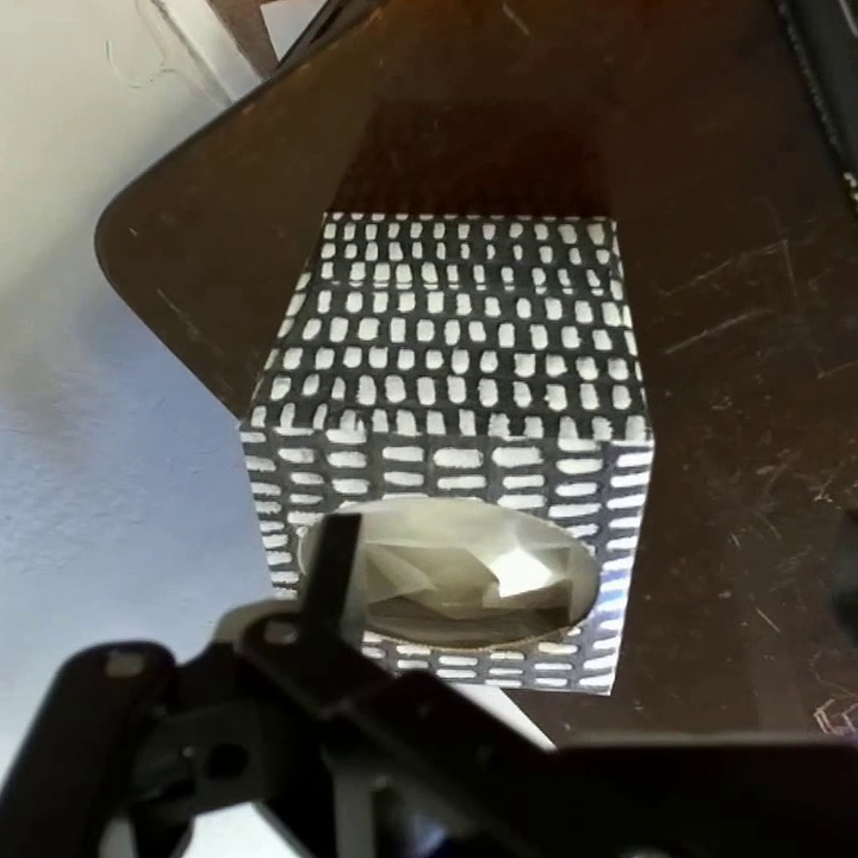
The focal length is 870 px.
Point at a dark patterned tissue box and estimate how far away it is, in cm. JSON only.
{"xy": [452, 389], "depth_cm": 23.7}
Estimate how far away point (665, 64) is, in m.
0.290
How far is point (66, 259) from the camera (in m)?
0.682
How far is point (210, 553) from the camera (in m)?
0.712
